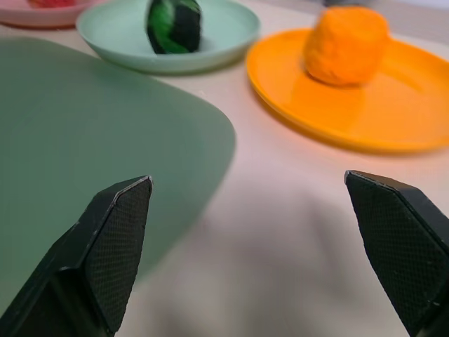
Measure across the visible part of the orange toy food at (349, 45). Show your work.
Physical span ≈ 6.5 cm
Edges: (312, 32), (381, 58)
Span in the image = √((381 − 312)² + (58 − 32)²) = 74 px
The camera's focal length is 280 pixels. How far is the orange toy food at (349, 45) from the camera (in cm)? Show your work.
Depth = focal length × physical span / span in the image = 280 × 6.5 / 74 = 24.6 cm
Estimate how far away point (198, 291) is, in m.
0.127
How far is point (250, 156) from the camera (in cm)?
19.3
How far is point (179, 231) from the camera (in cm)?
14.8
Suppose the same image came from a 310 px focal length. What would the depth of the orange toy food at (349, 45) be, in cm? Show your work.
Depth = focal length × physical span / span in the image = 310 × 6.5 / 74 = 27.2 cm
